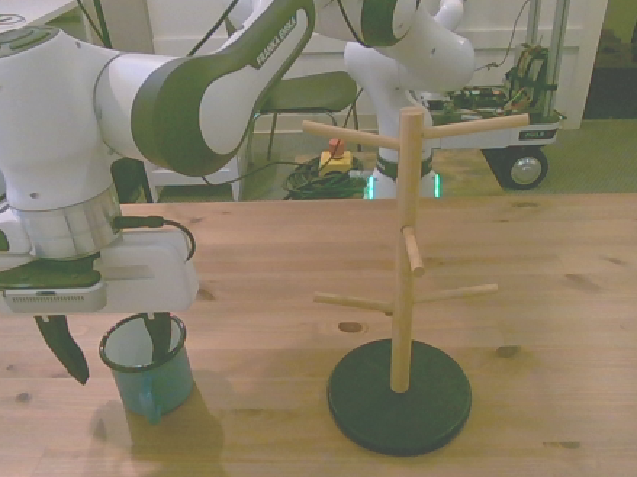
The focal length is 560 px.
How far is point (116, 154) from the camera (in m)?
0.513
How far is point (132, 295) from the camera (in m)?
0.525
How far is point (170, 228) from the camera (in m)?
0.507
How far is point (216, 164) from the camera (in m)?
0.477
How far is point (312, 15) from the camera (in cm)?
58.5
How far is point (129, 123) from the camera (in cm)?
46.3
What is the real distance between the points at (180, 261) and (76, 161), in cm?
12.3
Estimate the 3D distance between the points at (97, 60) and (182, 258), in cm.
18.5
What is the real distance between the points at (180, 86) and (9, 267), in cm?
24.5
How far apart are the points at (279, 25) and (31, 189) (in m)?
0.263
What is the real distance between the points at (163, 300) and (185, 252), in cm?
5.1
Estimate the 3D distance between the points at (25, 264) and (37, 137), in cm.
14.4
